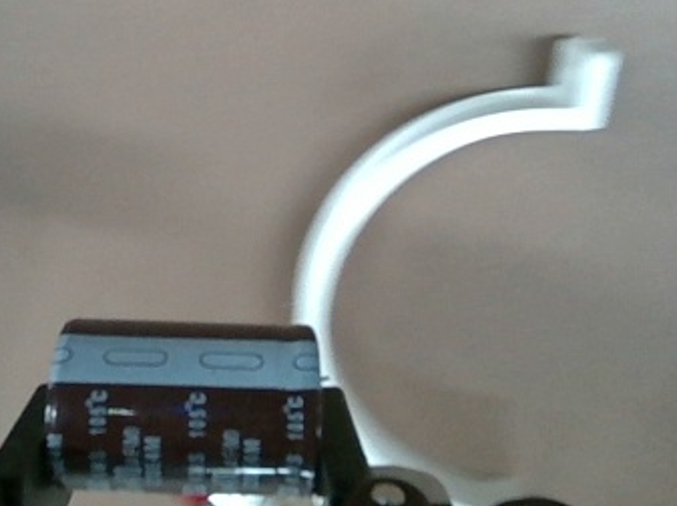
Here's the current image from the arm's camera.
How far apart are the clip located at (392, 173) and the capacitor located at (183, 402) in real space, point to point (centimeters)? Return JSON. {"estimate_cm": 13.8}
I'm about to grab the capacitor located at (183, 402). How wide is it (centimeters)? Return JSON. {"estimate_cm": 3.0}
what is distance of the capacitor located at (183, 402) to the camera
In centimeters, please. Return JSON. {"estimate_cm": 13.3}
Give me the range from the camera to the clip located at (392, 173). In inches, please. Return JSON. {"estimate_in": 9.9}
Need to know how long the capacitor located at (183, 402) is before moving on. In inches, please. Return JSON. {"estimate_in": 1.9}
